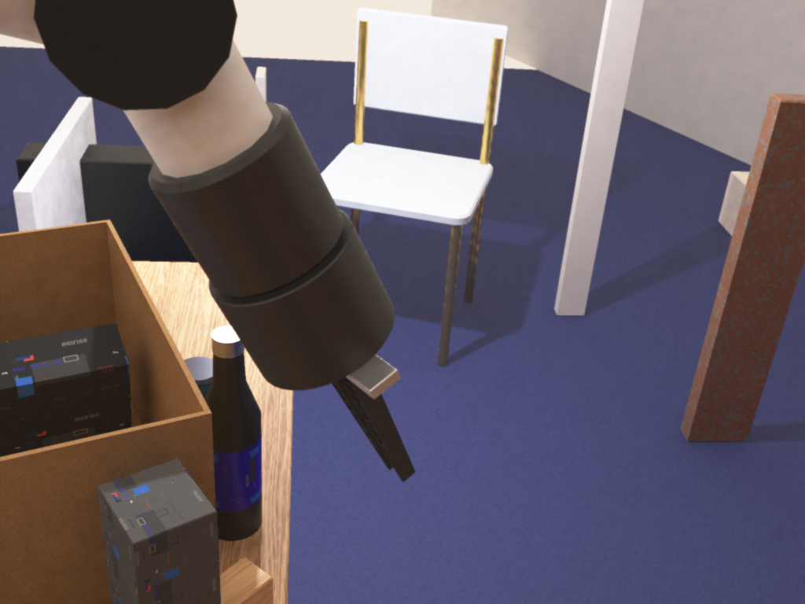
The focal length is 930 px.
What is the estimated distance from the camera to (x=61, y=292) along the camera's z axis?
3.572ft

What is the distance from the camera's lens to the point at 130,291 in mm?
1003

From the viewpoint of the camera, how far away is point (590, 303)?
9.710 ft

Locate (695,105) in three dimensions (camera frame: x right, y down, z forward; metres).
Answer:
(1.376, -0.922, 4.377)

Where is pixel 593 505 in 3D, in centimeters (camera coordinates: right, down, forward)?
(43.7, 46.6, 213.4)

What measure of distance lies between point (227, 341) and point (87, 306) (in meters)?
0.336

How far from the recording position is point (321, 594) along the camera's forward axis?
1850 millimetres

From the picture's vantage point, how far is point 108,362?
3.058 ft

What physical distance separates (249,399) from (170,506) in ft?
0.670

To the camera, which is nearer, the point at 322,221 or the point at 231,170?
the point at 231,170

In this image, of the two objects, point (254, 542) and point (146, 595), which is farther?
point (254, 542)

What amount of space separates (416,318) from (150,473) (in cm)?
208.9

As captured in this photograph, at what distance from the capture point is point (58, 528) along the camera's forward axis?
75.9cm

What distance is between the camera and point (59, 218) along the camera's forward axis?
2.484 metres

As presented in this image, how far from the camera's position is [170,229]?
282.7 centimetres

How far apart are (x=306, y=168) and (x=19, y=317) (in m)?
0.784

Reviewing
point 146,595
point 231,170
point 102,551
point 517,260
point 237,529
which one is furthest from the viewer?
point 517,260

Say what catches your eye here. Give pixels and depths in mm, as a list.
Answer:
- bottle [234, 440]: 892 mm
